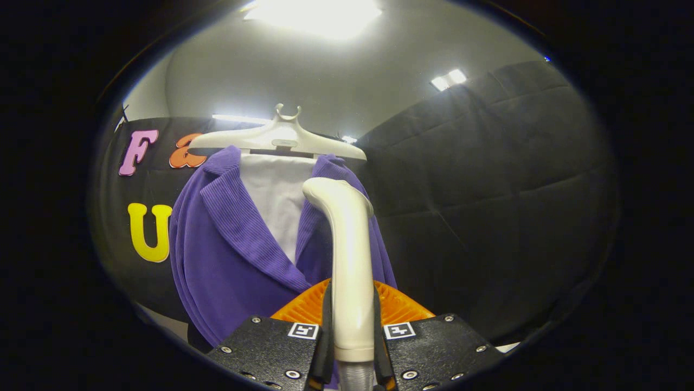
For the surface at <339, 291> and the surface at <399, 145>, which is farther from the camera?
The surface at <399, 145> is the farther one.
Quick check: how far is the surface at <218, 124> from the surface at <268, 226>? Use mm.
1029 mm or so.
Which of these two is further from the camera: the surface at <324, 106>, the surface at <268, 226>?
My answer is the surface at <324, 106>.
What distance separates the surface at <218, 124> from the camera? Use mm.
It's 742 mm away.
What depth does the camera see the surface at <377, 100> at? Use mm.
Depth: 2130 mm.
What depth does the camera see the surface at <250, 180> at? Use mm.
The surface at <250, 180> sits about 237 mm away.
